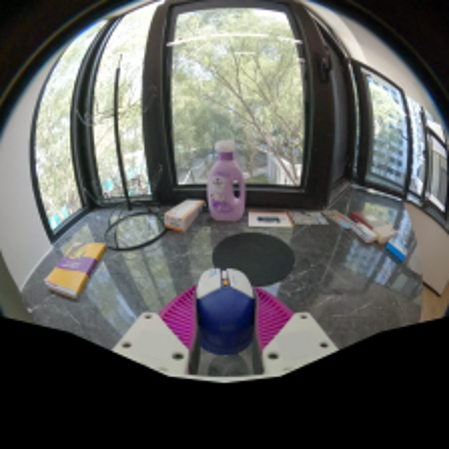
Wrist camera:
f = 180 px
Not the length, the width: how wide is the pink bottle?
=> 11.2cm
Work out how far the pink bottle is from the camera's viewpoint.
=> 58.9cm
